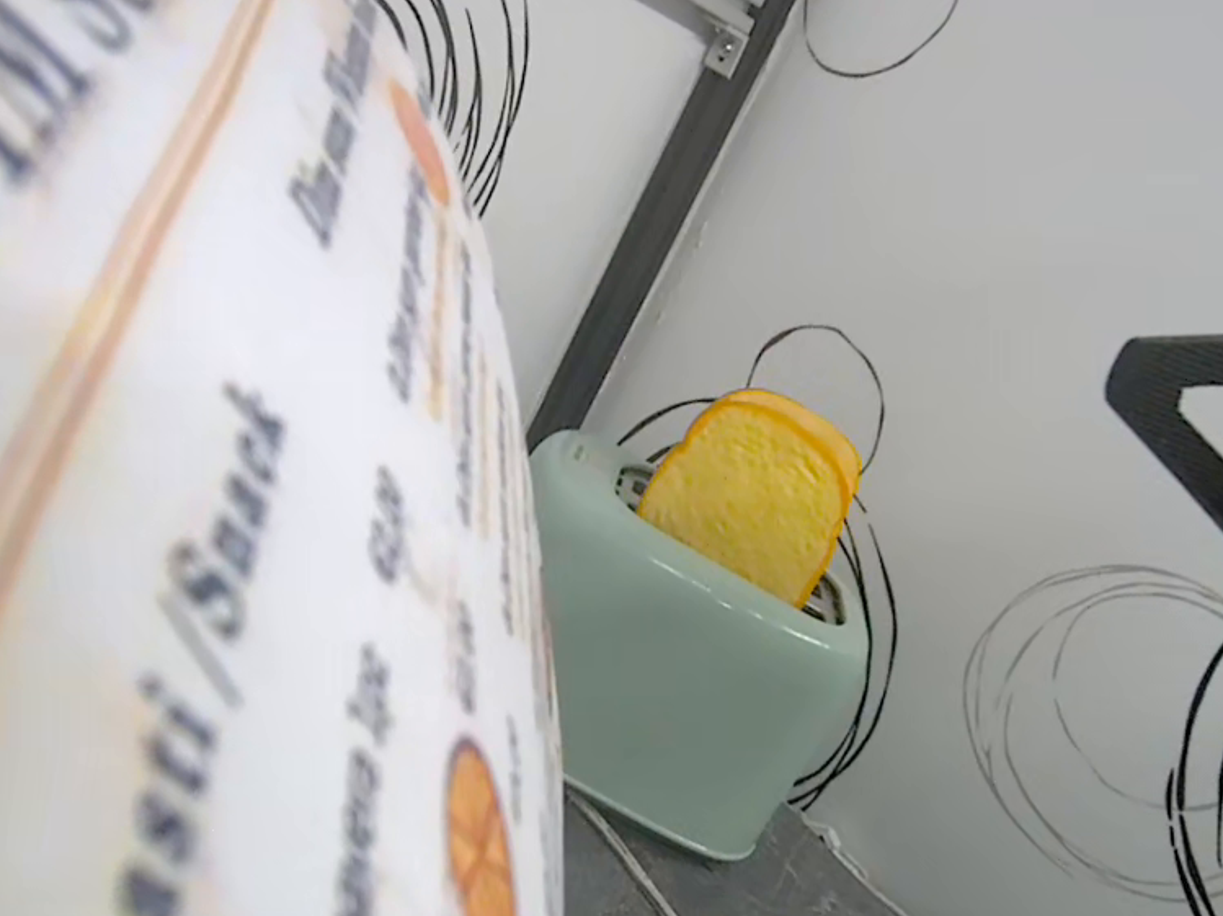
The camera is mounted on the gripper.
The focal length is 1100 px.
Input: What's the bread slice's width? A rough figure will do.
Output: 100 millimetres
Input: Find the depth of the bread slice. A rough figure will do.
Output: 611 millimetres
